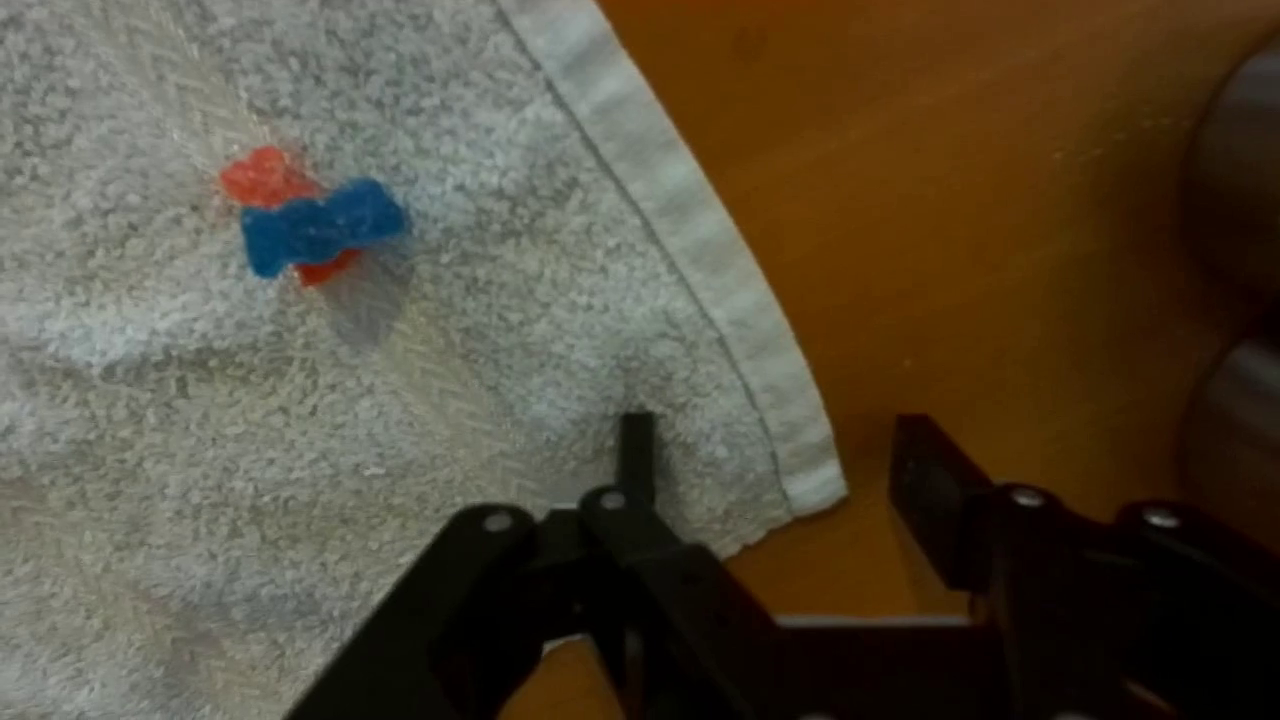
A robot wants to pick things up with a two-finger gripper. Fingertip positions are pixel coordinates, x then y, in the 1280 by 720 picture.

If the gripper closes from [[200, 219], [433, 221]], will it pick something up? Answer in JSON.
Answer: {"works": false, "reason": "slips"}

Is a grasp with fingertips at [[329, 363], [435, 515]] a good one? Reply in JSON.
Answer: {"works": false, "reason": "misses"}

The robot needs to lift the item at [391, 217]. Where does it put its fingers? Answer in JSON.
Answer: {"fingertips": [[262, 115], [380, 313]]}

